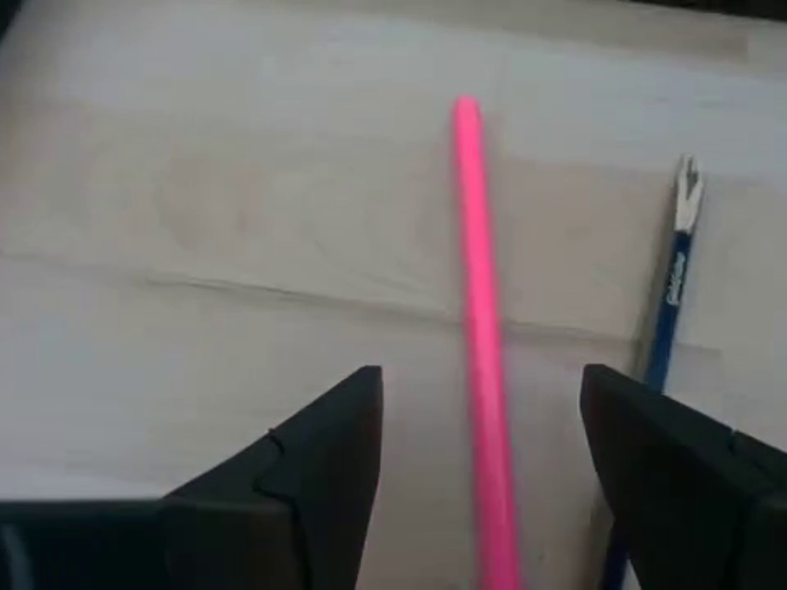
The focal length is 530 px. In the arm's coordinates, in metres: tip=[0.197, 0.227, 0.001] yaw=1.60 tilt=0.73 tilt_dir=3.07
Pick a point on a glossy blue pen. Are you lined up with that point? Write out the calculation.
Glossy blue pen: pixel (671, 295)
Going straight down, the gripper lands at: (475, 405)
Offset right in the image ≈ 0.052 m
Offset up in the image ≈ 0.028 m
Image right, in the arm's axes = (cos(yaw), sin(yaw)) = (cos(1.60), sin(1.60)) = (-0.029, 1.000)
Image up, in the arm's axes = (-sin(yaw), cos(yaw)) = (-1.000, -0.029)
Move = offset right * image right + offset up * image up = 0.052 * (-0.029, 1.000) + 0.028 * (-1.000, -0.029) = (-0.030, 0.051) m
Goal = tip + move = (0.197, 0.227) + (-0.030, 0.051) = (0.167, 0.278) m
Distance to move = sqrt((-0.030)^2 + 0.051^2) = 0.059 m
Lined up (within 0.02 m)? 0.059 >= 0.02, so no
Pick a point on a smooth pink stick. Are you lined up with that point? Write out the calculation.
Smooth pink stick: pixel (479, 312)
Going straight down, the gripper lands at: (475, 405)
Offset right in the image ≈ 0.002 m
Offset up in the image ≈ 0.024 m
Image right, in the arm's axes = (cos(yaw), sin(yaw)) = (cos(1.60), sin(1.60)) = (-0.029, 1.000)
Image up, in the arm's axes = (-sin(yaw), cos(yaw)) = (-1.000, -0.029)
Move = offset right * image right + offset up * image up = 0.002 * (-0.029, 1.000) + 0.024 * (-1.000, -0.029) = (-0.024, 0.001) m
Goal = tip + move = (0.197, 0.227) + (-0.024, 0.001) = (0.173, 0.228) m
Distance to move = sqrt((-0.024)^2 + 0.001^2) = 0.024 m
Lined up (within 0.02 m)? 0.024 >= 0.02, so no
